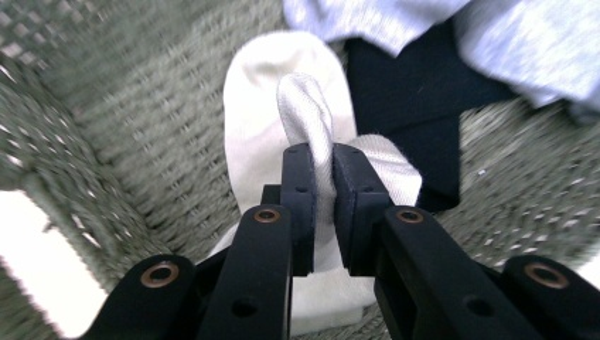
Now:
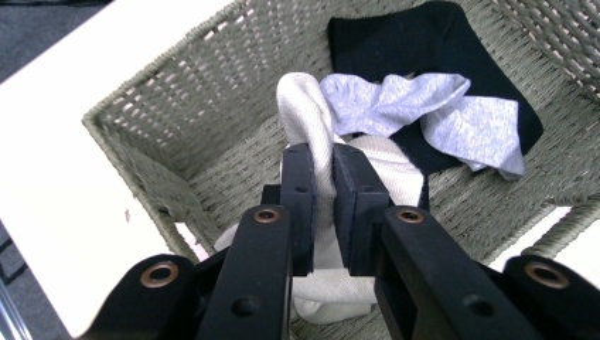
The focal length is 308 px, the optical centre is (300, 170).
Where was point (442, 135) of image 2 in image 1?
[494, 44]
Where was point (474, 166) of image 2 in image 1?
[539, 99]
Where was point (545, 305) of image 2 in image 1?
on the gripper
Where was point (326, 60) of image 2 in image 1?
out of view
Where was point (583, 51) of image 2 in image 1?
out of view
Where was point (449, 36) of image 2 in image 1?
out of view
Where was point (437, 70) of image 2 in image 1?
out of view
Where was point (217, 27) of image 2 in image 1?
out of view
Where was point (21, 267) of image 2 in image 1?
out of view
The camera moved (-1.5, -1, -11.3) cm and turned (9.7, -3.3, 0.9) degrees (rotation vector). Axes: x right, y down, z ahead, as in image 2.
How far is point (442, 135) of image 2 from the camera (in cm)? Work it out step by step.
In image 1: (494, 44)
Lens distortion: small
With the camera's turn undone = (494, 44) rotated by (-9.7, 3.3, -0.9) degrees = (507, 95)
Shift in x = 507 − 442 = 65 px
Pixels from centre = 507 − 300 = 207 px
Depth = (focal length × move right − pixels from centre × move ahead) ÷ shift = (308 × (-1.5) − 207 × (-11.3)) ÷ 65 = (-462 − (-2339.1)) ÷ 65 = 1877.1 ÷ 65 = 28.9 cm
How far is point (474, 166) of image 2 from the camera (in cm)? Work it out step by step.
In image 1: (539, 99)
Lens distortion: small
With the camera's turn undone = (539, 99) rotated by (-9.7, 3.3, -0.9) degrees = (561, 146)
Shift in x = 561 − 474 = 87 px
Pixels from centre = 561 − 300 = 261 px
Depth = (focal length × move right − pixels from centre × move ahead) ÷ shift = (308 × (-1.5) − 261 × (-11.3)) ÷ 87 = (-462 − (-2949.3)) ÷ 87 = 2487.3 ÷ 87 = 28.6 cm
